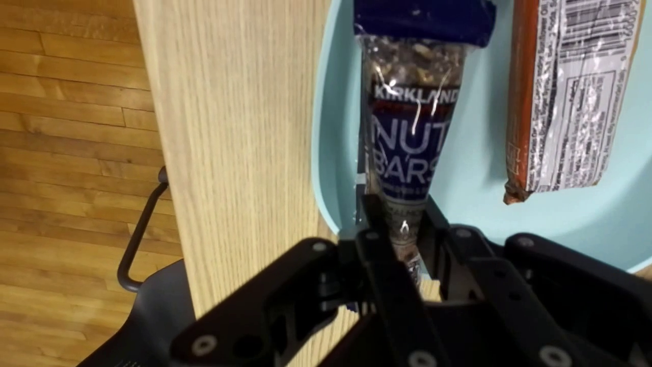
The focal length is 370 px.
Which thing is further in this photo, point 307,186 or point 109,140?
point 109,140

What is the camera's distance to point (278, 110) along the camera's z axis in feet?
0.670

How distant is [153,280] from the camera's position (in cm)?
72.0

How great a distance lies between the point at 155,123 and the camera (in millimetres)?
1046

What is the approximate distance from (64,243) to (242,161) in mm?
1442

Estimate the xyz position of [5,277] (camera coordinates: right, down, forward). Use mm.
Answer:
(-1265, 367, 1466)

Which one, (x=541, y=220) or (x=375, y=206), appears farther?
(x=541, y=220)

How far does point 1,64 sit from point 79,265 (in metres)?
0.724

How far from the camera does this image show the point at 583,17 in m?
0.134

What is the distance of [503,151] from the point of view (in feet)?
0.653

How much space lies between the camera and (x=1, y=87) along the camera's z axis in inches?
41.39

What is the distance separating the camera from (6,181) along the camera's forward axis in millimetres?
1222

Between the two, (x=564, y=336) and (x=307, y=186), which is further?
(x=307, y=186)

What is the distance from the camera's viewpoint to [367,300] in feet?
0.334

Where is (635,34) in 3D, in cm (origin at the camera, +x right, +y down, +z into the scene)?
(11.2, -5.4, 13.6)

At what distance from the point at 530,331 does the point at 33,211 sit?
1.590 m

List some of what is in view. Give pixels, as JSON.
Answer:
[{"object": "clear-wrapped nut bar", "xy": [407, 137]}]

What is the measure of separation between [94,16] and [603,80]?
43.09 inches
